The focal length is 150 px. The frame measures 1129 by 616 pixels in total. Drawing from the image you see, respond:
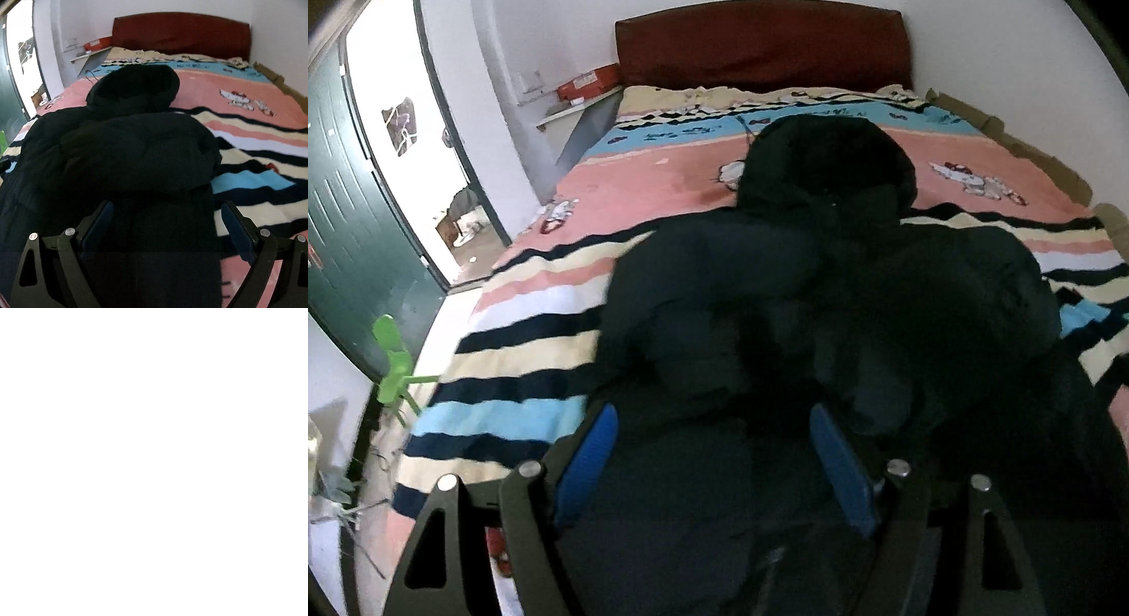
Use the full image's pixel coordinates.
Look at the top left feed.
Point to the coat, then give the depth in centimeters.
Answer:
(136, 151), 22.1 centimeters

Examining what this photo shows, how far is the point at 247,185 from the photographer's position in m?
0.218

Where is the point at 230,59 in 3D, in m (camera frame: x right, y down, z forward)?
(0.718, -0.940, 1.069)

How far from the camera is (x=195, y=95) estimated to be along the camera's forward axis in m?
0.562

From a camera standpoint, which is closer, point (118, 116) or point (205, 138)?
point (205, 138)

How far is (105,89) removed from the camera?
424 millimetres

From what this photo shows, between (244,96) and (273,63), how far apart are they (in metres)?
0.678

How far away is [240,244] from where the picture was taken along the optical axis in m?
0.065

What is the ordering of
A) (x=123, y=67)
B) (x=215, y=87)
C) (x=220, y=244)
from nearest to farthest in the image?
(x=220, y=244) → (x=123, y=67) → (x=215, y=87)

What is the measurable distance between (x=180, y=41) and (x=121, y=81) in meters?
1.137

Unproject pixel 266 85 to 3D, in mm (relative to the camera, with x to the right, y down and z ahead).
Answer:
(721, -466, 669)

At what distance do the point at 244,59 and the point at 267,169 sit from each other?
151.9 centimetres

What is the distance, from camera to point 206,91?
0.597 m

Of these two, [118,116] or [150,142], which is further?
[118,116]

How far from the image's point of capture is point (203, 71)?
0.826 meters

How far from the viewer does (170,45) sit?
3.848 feet

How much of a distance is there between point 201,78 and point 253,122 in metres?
0.455

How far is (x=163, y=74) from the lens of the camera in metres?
0.475
